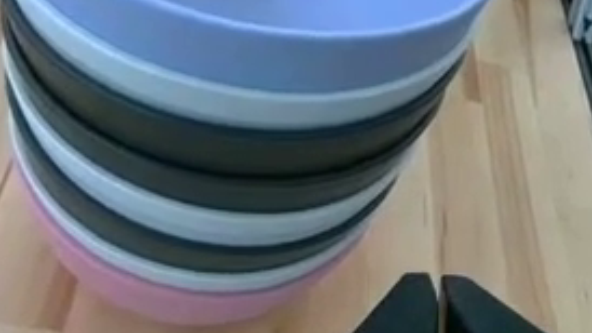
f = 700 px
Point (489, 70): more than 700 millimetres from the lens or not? no
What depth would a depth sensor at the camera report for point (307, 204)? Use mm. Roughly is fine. 215 millimetres
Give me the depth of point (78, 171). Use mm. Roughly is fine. 222 millimetres
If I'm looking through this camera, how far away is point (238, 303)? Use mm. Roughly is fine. 260 millimetres
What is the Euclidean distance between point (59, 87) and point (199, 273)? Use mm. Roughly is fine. 77 millimetres
